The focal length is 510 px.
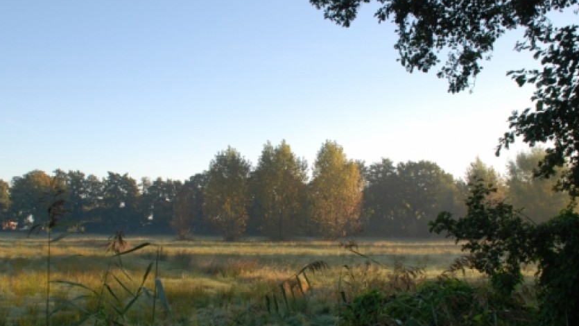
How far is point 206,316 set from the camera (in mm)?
9829

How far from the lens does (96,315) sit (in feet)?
9.94

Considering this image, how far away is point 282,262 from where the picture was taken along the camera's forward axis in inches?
969

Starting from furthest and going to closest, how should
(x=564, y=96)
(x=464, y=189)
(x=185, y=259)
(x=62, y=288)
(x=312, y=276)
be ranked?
(x=464, y=189), (x=185, y=259), (x=312, y=276), (x=62, y=288), (x=564, y=96)

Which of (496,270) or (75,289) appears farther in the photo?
(75,289)

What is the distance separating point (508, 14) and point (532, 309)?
12.1ft

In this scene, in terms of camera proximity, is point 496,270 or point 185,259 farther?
point 185,259

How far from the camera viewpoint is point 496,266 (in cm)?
475

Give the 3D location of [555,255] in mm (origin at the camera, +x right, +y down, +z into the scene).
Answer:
(2309, 805, 4519)

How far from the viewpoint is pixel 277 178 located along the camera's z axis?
2445 inches

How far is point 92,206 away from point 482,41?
257ft

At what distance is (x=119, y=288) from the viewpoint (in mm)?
13940

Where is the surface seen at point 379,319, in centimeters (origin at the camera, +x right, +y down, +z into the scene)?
(65, 113, 371)

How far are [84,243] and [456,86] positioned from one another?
149 feet

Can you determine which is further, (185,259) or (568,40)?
(185,259)

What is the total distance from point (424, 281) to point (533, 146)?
1863 mm

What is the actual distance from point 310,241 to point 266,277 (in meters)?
44.6

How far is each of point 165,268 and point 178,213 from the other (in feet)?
142

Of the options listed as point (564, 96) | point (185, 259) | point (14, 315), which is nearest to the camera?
point (564, 96)

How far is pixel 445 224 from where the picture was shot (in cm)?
500

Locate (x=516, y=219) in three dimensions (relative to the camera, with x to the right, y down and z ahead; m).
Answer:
(2.08, 0.52, 4.76)

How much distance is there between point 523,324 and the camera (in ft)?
15.0

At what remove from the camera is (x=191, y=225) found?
7487cm
